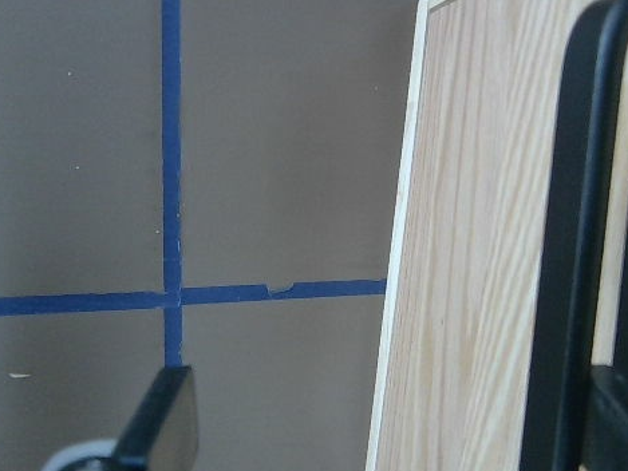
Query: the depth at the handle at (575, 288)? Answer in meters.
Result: Approximately 0.129 meters.
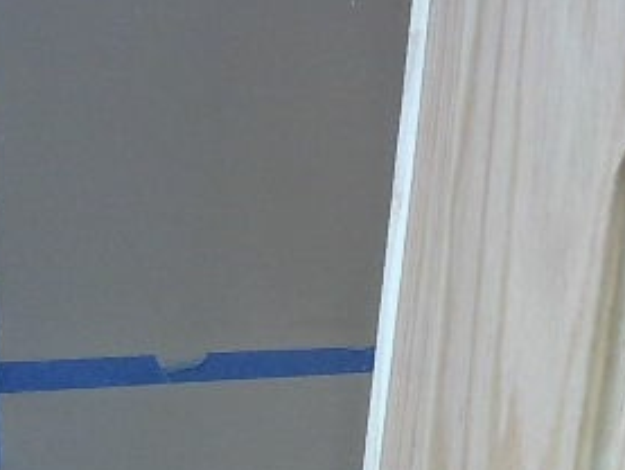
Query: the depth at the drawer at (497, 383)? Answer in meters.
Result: Approximately 0.285 meters.
